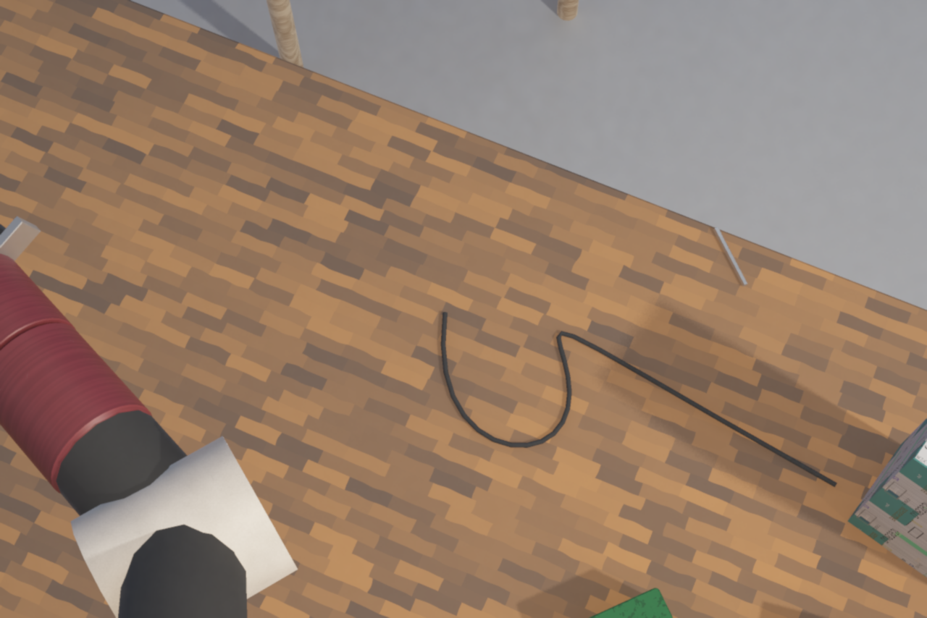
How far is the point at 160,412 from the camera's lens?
1.088 metres

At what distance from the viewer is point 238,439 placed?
3.544 feet

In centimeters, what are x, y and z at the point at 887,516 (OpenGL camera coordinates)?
(27.6, -13.5, -99.9)

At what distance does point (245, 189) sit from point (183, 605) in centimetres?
51.5

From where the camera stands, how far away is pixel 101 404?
78.6 cm

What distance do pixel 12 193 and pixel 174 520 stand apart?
491 mm

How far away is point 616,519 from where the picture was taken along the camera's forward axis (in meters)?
1.058

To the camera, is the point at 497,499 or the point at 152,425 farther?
the point at 497,499

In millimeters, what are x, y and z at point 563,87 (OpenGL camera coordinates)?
(133, 296, -2049)

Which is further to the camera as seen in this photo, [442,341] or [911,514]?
[442,341]

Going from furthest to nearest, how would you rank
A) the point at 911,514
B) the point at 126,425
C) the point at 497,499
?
the point at 497,499, the point at 911,514, the point at 126,425

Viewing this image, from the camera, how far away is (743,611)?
1036 mm

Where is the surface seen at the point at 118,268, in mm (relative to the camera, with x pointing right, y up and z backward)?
(-253, 29, -1126)

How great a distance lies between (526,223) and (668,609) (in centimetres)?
30.5

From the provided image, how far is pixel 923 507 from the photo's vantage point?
94.8cm

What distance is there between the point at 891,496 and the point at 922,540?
1.93 inches

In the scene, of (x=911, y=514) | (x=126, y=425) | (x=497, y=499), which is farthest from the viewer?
(x=497, y=499)

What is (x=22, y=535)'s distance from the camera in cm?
105.7

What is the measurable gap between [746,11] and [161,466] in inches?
59.22

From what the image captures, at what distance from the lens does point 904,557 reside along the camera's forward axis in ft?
3.412

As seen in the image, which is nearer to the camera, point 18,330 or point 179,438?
point 18,330

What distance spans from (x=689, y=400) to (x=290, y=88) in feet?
1.264

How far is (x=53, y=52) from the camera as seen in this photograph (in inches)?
46.82
